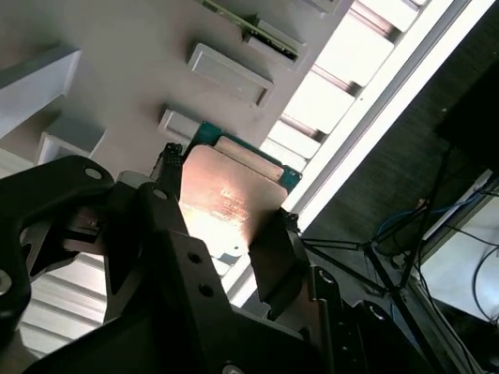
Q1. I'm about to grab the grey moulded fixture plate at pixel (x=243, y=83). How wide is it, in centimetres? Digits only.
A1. 1.8

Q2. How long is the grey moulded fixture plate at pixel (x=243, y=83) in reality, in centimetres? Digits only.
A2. 5.8

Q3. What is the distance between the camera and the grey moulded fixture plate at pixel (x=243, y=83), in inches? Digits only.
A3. 9.7

